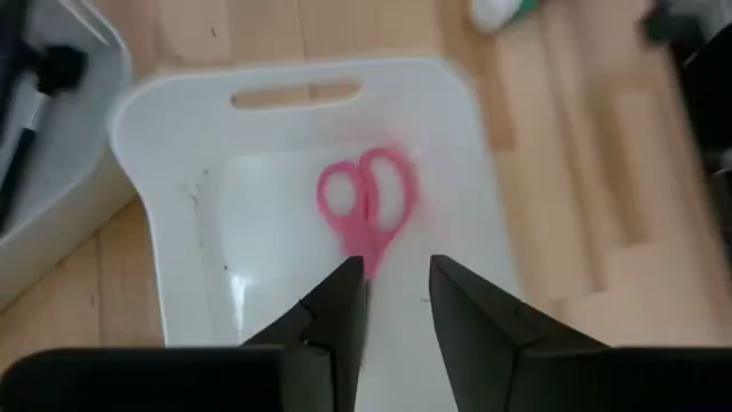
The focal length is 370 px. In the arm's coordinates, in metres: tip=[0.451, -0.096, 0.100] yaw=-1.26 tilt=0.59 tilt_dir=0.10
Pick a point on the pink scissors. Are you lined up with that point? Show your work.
Pink scissors: at (367, 239)
Where the gripper would land: (362, 285)
Gap right in the image ~ 0.003 m
Gap up in the image ~ 0.024 m
Image right, in the arm's axes = (cos(yaw), sin(yaw)) = (cos(-1.26), sin(-1.26)) = (0.306, -0.952)
Image up, in the arm's axes = (-sin(yaw), cos(yaw)) = (0.952, 0.306)
Move = gap right * image right + gap up * image up = 0.003 * (0.306, -0.952) + 0.024 * (0.952, 0.306) = (0.024, 0.004) m
New position = tip + move = (0.451, -0.096) + (0.024, 0.004) = (0.475, -0.092) m
Length of the move = sqrt(0.024**2 + 0.004**2) = 0.024 m
Lined up (within 0.02 m)? 0.024 >= 0.02, so no
